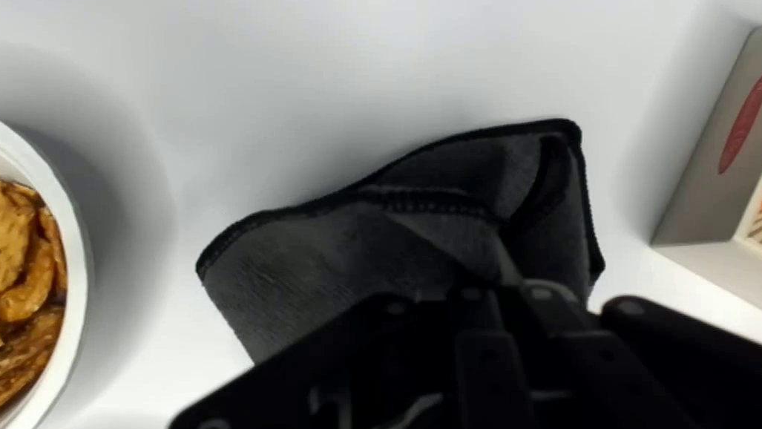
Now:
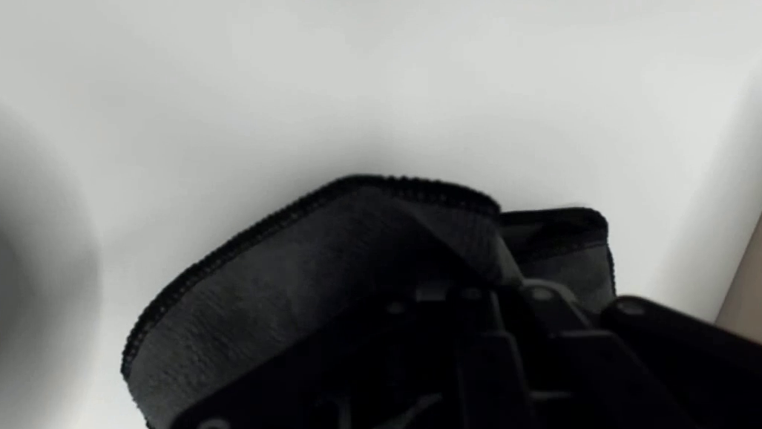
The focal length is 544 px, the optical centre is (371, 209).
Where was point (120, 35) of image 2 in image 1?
out of view
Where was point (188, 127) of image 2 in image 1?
[223, 70]
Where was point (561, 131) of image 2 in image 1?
[536, 42]
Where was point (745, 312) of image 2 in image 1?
[694, 183]
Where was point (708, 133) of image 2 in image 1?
[671, 31]
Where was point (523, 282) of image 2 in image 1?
on the gripper
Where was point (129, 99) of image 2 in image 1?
[174, 52]
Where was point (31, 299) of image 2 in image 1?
[124, 215]
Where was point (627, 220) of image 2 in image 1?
[596, 114]
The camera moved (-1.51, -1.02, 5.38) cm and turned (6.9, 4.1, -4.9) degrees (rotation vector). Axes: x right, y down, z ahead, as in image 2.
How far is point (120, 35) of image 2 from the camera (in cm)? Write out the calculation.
Match in image 1: out of view, so can't triangulate
Estimated depth ~ 23.1 cm
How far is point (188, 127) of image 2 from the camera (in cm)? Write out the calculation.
Match in image 1: (223, 70)
Lens distortion: small
With the camera's turn undone = (223, 70) rotated by (-6.9, -4.1, 4.9) degrees = (194, 122)
Shift in x = 194 - 188 = 6 px, too small to triangulate
Estimated depth ~ 22.7 cm
